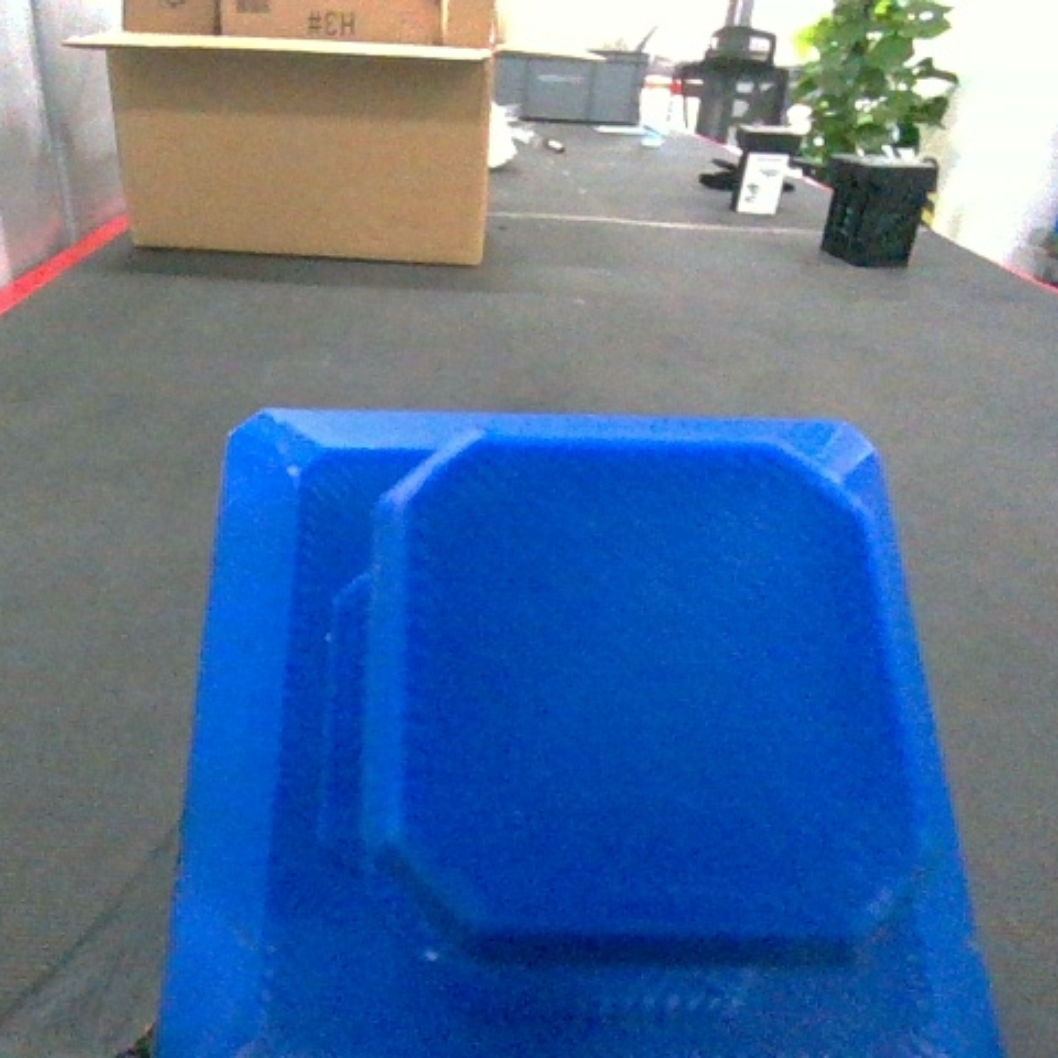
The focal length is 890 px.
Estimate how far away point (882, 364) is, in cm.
90.0
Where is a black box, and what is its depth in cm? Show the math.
Position in the image: (878, 192)
Endpoints: (874, 264), (884, 157)
Size in pixels = sqrt((884 - 874)^2 + (264 - 157)^2) = 107 px
Real size: about 14.3 cm
Depth = focal length * real size / size in pixels = 890 * 14.3 / 107 = 118.9 cm
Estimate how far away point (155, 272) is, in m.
1.08
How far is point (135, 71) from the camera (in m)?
1.06
